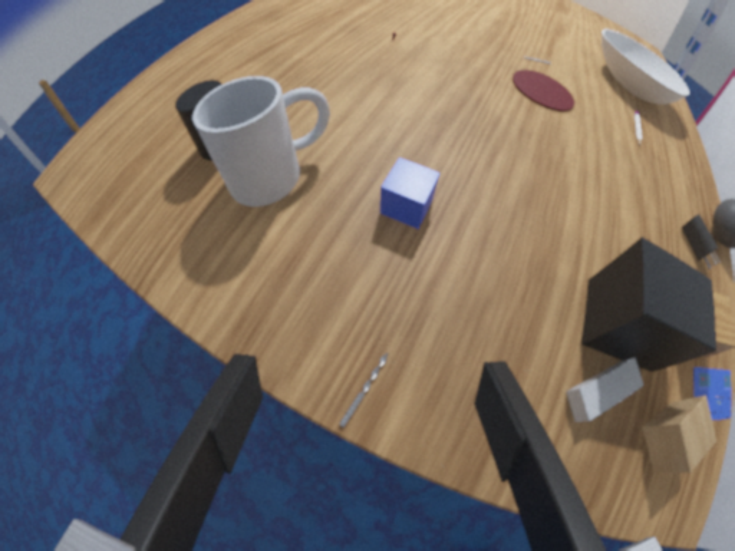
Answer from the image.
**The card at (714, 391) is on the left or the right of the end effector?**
Right for the card at (714, 391).

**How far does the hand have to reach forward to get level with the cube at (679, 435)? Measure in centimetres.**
Approximately 1.2 centimetres.

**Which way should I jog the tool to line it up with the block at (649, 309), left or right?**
It's right for the block at (649, 309).

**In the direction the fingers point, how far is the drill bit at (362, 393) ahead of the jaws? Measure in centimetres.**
About 7.6 centimetres along the axis.

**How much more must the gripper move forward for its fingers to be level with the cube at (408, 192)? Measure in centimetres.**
14.7 centimetres in the pointing direction.

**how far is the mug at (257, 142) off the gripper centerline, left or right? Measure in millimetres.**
Close to 79 millimetres left.

